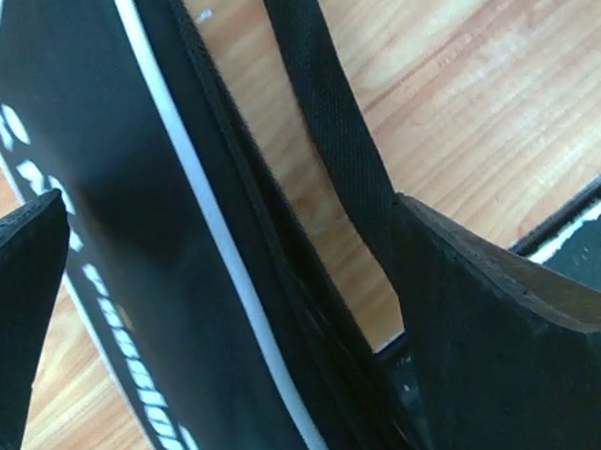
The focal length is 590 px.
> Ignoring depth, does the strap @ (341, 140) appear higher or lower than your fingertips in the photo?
higher
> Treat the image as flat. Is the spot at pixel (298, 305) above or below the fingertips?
below
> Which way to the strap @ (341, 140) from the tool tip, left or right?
right
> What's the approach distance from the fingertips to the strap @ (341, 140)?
around 55 mm
